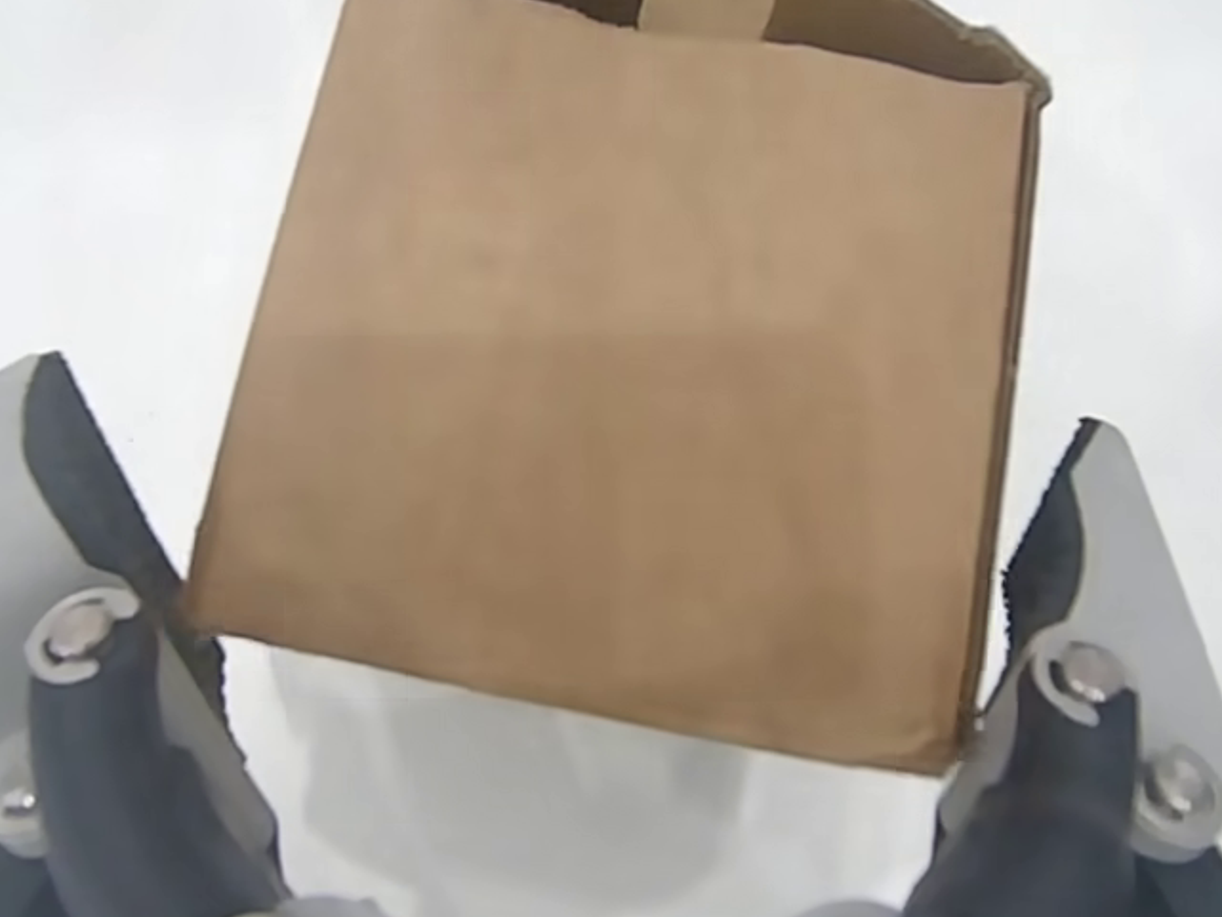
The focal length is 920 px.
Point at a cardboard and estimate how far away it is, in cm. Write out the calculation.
Location: (630, 355)
Edge pixels: (294, 183), (1015, 334)
Apparent size = sqrt((1015 - 294)**2 + (334 - 183)**2) = 737 px
Real size ~ 8.3 cm
Distance from the camera = focal length * real size / apparent size = 920 * 8.3 / 737 = 10.4 cm
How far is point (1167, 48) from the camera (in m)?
0.20
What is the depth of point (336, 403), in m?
0.10
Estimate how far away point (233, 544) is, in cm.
9.7
